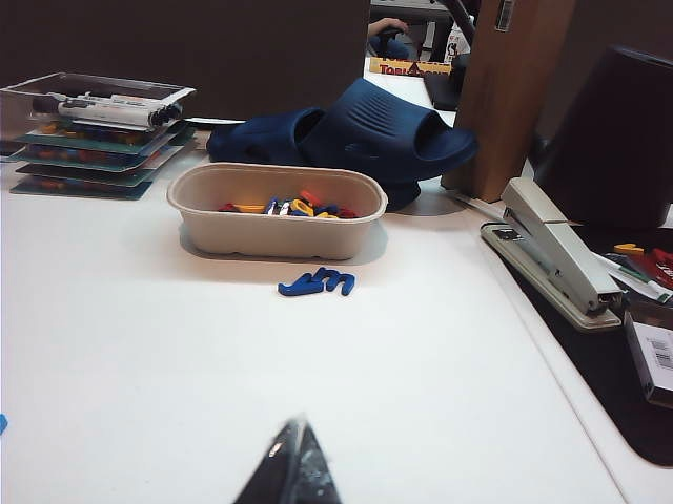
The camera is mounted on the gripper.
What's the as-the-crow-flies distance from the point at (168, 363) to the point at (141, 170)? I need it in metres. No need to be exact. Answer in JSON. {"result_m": 0.28}
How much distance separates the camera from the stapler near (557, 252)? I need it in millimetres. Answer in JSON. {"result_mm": 388}
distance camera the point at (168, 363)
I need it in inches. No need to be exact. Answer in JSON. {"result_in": 12}
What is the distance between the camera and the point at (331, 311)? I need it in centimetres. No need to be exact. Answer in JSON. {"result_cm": 36}
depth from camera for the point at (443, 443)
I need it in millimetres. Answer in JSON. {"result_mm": 268}
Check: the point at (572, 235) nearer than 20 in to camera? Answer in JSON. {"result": true}
